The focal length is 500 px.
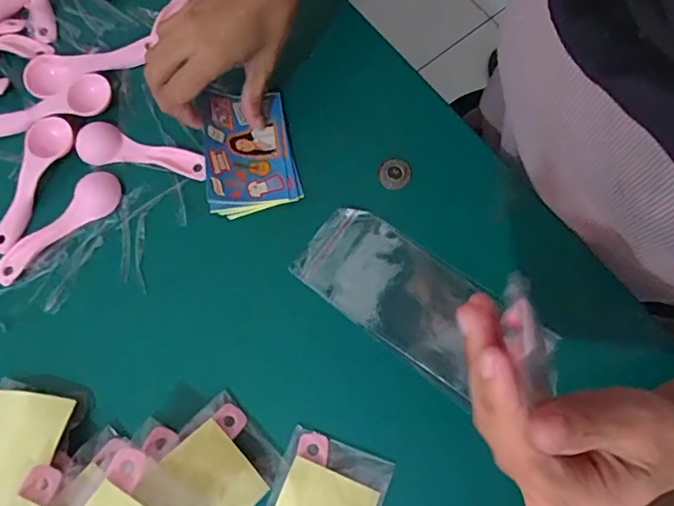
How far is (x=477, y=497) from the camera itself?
1.049 feet

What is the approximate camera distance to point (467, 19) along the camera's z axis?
4.175ft

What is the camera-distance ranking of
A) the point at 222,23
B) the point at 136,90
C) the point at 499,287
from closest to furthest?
1. the point at 222,23
2. the point at 499,287
3. the point at 136,90

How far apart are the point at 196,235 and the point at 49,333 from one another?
12.6 centimetres

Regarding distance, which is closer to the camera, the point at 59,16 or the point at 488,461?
the point at 488,461

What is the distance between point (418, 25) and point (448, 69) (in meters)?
0.153

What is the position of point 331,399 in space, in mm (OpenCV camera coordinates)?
(-4, 103, 350)

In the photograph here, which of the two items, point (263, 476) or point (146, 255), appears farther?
point (146, 255)

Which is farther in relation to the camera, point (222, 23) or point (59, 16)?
point (59, 16)

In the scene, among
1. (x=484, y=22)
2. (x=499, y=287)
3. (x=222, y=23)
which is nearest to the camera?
(x=222, y=23)

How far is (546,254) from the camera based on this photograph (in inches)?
14.20

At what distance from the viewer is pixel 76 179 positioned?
1.301 feet

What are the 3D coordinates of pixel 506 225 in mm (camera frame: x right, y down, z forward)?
(123, -20, 362)

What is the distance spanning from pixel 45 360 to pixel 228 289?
0.138m

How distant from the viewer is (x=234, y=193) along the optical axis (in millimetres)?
365

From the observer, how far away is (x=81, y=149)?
1.298 ft

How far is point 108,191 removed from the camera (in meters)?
0.388

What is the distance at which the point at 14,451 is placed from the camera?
32.4cm

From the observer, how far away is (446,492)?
32.1 centimetres

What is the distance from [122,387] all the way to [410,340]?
0.679 feet

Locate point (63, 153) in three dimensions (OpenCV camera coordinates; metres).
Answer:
(-0.216, -0.079, 0.396)

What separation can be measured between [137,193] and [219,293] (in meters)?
0.103

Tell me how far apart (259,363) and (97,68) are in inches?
10.83
